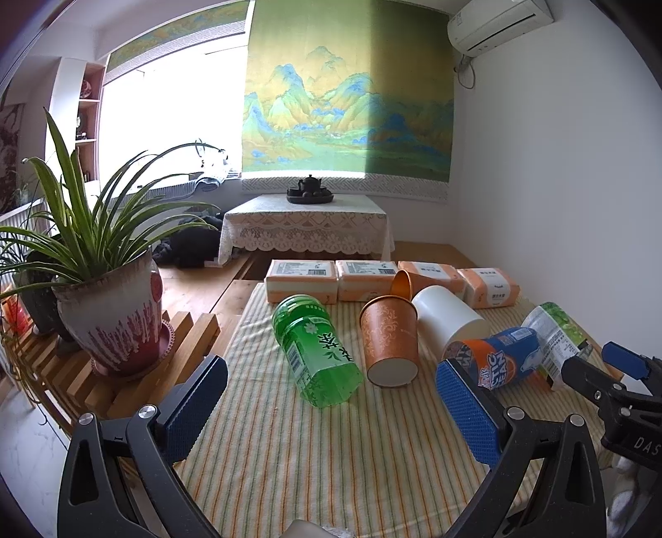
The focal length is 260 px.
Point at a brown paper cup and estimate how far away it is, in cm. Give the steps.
Pixel: (387, 320)
Endpoints: (363, 342), (417, 340)
Span in pixels = sqrt((417 - 363)^2 + (342 - 340)^2) = 54 px
Real span ≈ 5.7 cm
Depth = focal length * real span / span in pixels = 260 * 5.7 / 54 = 27.4 cm
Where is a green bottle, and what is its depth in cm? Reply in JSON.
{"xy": [327, 376], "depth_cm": 20.7}
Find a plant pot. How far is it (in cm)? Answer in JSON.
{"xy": [118, 313], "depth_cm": 19.8}
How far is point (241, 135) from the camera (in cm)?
146.1
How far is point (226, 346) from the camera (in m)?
0.328
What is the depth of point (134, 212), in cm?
22.9
